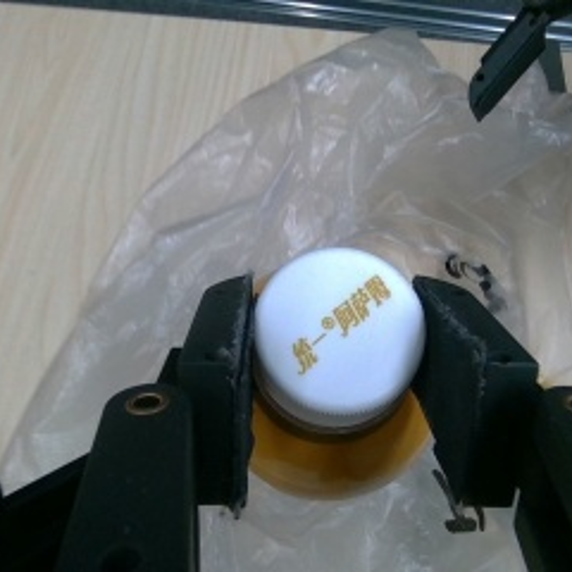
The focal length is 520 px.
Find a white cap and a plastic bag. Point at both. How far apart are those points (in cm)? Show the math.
White cap: pixel (339, 339), depth ≈ 9.1 cm
Plastic bag: pixel (353, 160), depth ≈ 23.3 cm
Offset across the image ≈ 6.9 cm
Depth offset = 23.3 - 9.1 = 14.2 cm
Total distance = √(offset across the image² + depth offset²) = √(6.9² + 14.2²) = 15.8 cm
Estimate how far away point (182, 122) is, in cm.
34.4
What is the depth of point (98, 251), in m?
0.315
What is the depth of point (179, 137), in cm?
34.0
